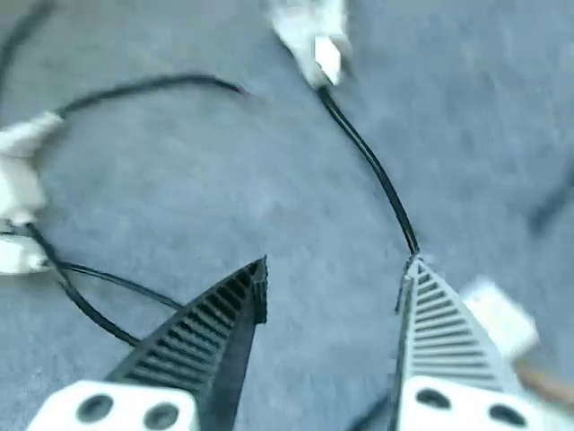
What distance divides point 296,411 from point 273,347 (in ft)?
0.12

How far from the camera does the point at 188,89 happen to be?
0.23 m

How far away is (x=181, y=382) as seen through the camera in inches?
3.24

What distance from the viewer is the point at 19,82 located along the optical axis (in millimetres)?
259

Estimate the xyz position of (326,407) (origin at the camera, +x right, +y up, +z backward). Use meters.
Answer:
(0.021, -0.102, -0.218)

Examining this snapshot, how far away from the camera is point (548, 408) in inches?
7.24

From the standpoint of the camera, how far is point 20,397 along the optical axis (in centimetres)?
27.9

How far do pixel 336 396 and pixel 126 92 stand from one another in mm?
206

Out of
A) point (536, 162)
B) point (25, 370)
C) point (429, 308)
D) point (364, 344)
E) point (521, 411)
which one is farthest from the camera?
point (25, 370)

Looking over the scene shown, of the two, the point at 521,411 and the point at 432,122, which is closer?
the point at 521,411

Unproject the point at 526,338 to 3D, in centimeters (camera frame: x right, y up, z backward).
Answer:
(10.4, -5.3, -17.8)

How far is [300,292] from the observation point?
0.21 m

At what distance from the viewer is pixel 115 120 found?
0.24 m

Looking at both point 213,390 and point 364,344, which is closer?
point 213,390

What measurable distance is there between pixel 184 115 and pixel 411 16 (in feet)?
0.42

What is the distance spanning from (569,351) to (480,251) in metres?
0.06

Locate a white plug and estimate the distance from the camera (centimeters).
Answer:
(314, 35), 20.4 centimeters

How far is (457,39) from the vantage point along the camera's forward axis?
186mm
